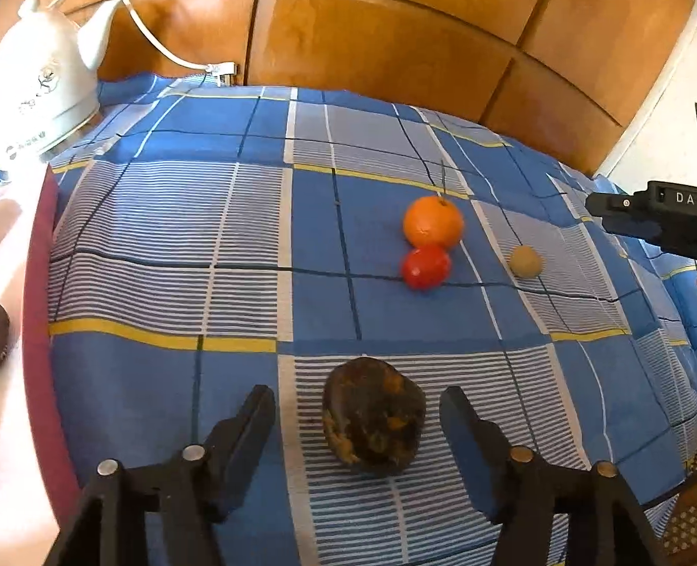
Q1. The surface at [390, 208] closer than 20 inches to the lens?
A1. Yes.

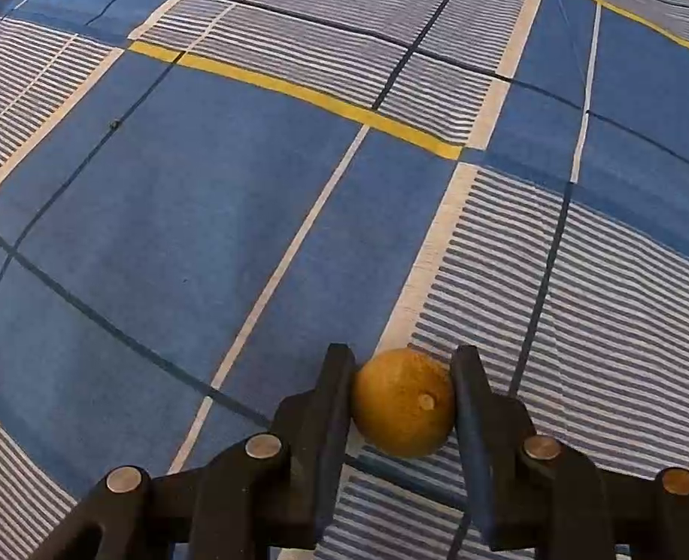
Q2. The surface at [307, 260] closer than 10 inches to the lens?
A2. Yes.

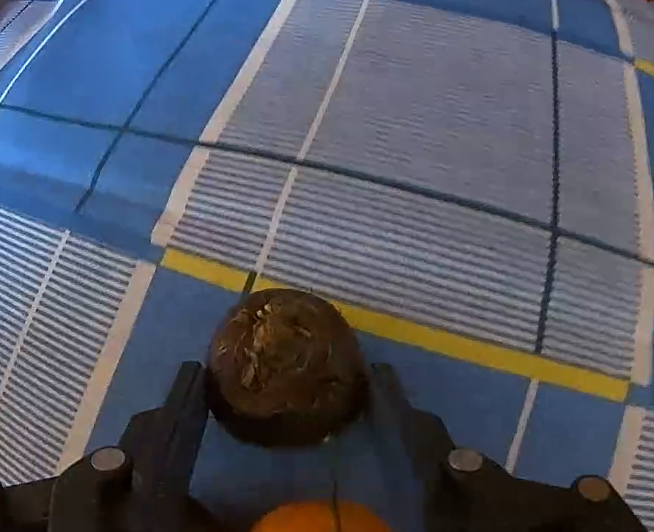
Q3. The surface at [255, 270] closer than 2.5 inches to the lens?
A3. No.

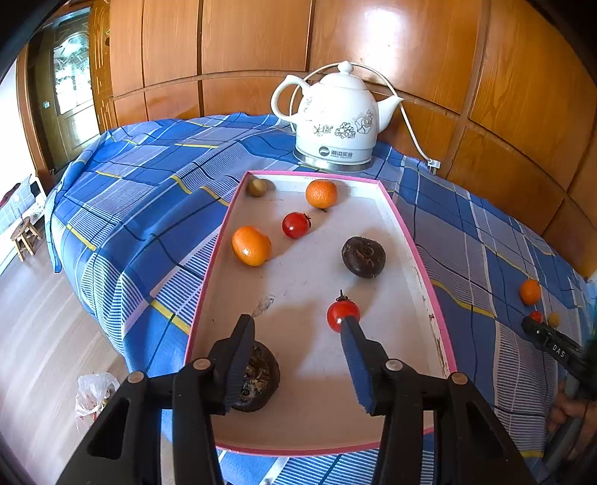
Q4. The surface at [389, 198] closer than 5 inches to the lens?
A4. No.

